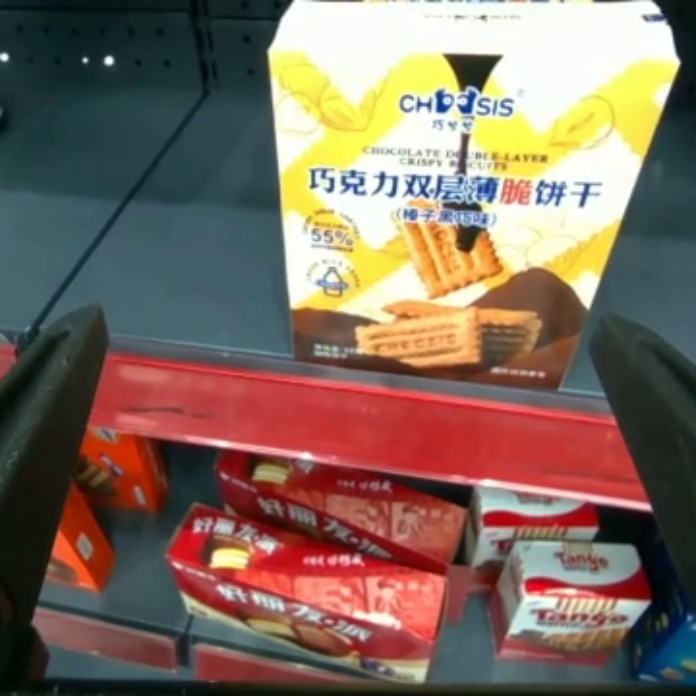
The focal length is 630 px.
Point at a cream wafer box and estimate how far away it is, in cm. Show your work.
Pixel: (571, 598)
Edge pixels: (492, 597), (647, 606)
Size in pixels = sqrt((647 - 492)^2 + (606 - 597)^2) = 155 px
Physical size ≈ 12.0 cm
Depth = focal length * physical size / size in pixels = 630 * 12.0 / 155 = 48.8 cm
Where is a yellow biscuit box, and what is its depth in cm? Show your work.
Pixel: (468, 113)
Edge pixels: (281, 194), (629, 194)
Size in pixels = 629 - 281 = 348 px
Physical size ≈ 10.9 cm
Depth = focal length * physical size / size in pixels = 630 * 10.9 / 348 = 19.7 cm
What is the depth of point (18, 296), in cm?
33.0
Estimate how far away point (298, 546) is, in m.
0.53
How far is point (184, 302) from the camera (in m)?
0.31
